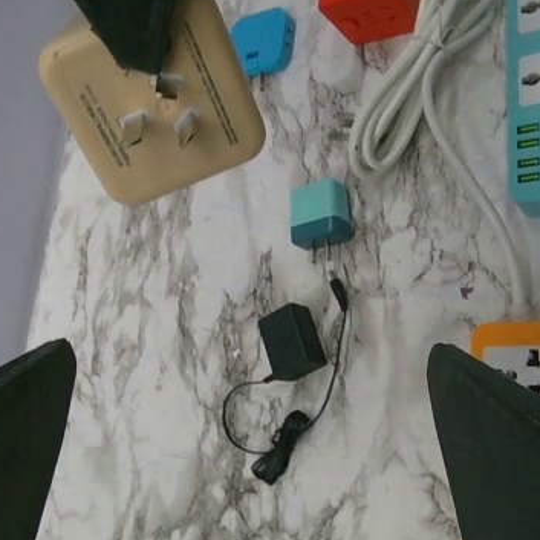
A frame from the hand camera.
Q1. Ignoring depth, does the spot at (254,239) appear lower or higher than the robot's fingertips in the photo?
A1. Higher

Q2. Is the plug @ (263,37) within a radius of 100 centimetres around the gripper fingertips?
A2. Yes

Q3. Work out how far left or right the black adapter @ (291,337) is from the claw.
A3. 1.7 centimetres to the right

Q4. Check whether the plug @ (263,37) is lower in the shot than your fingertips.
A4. No

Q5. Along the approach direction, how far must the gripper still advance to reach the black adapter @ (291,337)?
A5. 17.1 centimetres

